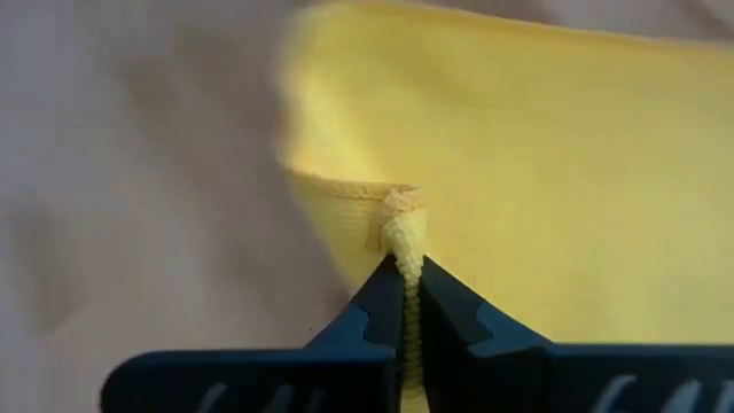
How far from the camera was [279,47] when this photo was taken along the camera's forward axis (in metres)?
0.200

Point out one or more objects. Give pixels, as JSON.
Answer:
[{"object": "yellow towel", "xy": [403, 224]}]

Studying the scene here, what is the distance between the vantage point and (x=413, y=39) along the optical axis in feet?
0.601

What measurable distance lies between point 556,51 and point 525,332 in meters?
0.157

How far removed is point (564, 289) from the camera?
6.30 inches

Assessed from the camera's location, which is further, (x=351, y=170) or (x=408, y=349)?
(x=351, y=170)

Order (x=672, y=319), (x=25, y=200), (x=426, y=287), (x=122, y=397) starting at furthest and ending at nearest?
(x=25, y=200), (x=672, y=319), (x=426, y=287), (x=122, y=397)

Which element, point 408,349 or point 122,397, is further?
point 408,349

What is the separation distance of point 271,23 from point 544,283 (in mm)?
193

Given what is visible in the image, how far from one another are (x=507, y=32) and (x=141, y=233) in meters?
0.212

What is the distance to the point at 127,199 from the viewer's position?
0.666 feet

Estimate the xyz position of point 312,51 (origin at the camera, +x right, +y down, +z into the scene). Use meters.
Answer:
(-0.031, -0.082, 0.193)

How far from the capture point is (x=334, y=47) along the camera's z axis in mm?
191

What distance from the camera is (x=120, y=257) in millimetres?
197

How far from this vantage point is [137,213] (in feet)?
0.656

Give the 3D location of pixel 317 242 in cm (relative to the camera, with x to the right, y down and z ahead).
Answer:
(-2.6, 1.6, 17.5)

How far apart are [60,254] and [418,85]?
0.216m

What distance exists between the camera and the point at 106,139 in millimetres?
214
